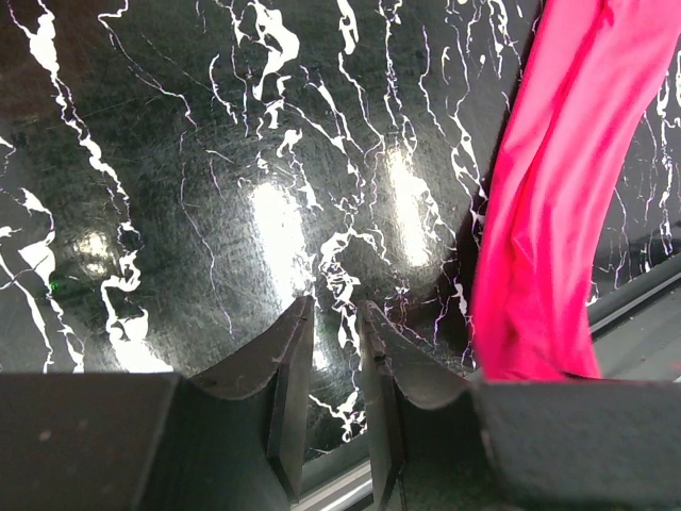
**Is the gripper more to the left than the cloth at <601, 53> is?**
Yep

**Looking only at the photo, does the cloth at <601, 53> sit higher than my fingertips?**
Yep.

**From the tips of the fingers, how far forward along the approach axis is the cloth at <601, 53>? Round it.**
12 in forward.

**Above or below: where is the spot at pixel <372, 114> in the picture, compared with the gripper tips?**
Above.

